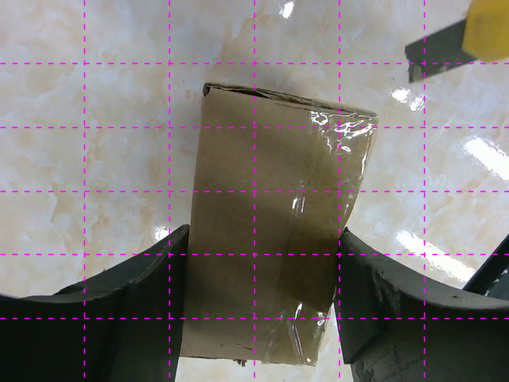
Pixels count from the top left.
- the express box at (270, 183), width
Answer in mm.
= 57
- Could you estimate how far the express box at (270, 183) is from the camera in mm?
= 111
